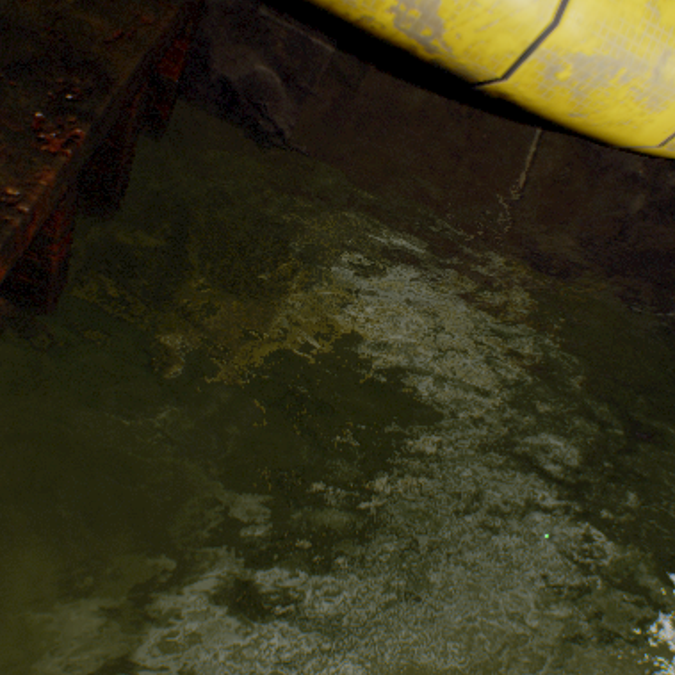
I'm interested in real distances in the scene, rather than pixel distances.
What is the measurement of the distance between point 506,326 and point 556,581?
77 cm

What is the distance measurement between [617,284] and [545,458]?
0.78 meters

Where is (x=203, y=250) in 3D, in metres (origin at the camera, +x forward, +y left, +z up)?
(1.49, 0.35, 0.24)

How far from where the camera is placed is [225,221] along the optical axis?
155 centimetres

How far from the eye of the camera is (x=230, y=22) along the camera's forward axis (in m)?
1.35

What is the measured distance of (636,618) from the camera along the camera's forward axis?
2.02 m

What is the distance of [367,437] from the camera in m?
1.64

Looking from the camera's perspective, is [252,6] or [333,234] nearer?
[252,6]

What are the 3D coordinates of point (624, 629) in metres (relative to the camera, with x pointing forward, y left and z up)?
(1.96, -0.92, -0.91)

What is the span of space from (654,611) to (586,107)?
70.4 inches

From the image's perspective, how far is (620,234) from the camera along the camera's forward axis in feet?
6.85

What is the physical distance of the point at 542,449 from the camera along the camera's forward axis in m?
1.71

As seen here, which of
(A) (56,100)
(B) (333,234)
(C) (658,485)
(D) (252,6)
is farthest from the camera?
(C) (658,485)

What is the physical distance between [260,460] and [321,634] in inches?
15.7

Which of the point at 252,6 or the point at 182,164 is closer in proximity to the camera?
the point at 252,6

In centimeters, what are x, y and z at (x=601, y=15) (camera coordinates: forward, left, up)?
(101, -52, 63)

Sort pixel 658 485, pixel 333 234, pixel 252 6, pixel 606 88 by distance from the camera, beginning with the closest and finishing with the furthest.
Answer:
pixel 606 88, pixel 252 6, pixel 333 234, pixel 658 485

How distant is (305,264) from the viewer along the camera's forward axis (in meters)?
1.61

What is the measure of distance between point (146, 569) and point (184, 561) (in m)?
0.08

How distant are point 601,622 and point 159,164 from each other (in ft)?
6.27

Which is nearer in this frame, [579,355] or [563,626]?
[563,626]

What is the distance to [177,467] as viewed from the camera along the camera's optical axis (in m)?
1.40

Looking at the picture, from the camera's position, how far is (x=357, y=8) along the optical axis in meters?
1.00
